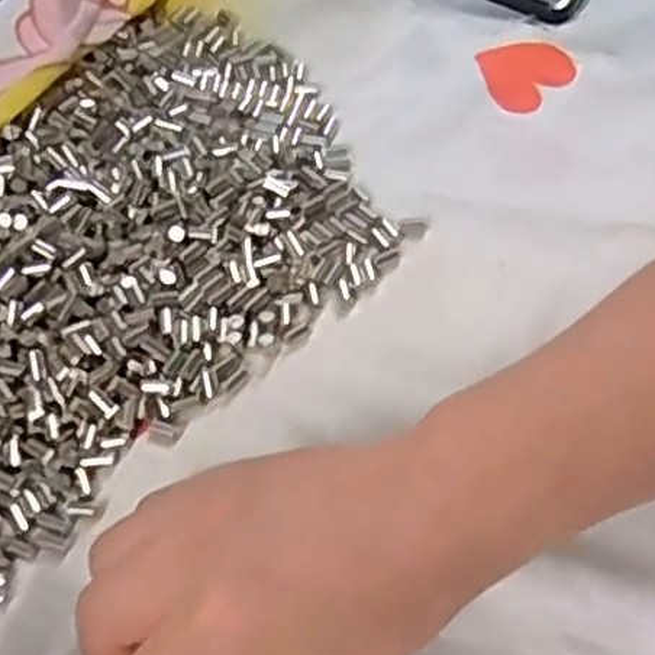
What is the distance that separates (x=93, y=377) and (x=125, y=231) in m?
0.061

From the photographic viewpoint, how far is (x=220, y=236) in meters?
0.368

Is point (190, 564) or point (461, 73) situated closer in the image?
point (190, 564)

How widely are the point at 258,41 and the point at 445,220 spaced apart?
0.138 metres

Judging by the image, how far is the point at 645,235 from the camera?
0.354 metres

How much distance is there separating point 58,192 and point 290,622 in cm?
21.1

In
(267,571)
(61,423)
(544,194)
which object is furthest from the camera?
(544,194)

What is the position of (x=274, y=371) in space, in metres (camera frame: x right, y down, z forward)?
(-0.019, 0.016, 0.347)

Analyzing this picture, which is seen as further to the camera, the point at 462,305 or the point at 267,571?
the point at 462,305

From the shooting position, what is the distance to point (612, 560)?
0.297m

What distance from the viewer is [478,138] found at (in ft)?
1.288

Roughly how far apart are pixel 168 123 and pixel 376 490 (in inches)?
8.01

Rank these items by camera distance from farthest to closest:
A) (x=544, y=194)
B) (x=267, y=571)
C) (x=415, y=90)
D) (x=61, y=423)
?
(x=415, y=90)
(x=544, y=194)
(x=61, y=423)
(x=267, y=571)

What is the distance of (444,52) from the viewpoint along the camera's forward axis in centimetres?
42.0

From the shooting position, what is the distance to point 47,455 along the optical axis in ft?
1.092

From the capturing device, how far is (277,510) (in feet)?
0.859

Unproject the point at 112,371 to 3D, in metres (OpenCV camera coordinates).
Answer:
(-0.077, 0.016, 0.342)

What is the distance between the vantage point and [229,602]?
240mm

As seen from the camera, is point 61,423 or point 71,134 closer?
point 61,423

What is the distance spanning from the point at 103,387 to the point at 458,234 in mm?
149

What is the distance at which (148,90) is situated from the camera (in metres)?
0.414

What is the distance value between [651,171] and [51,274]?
24.5 centimetres

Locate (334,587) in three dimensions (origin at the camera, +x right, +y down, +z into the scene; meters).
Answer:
(0.002, 0.068, 0.243)
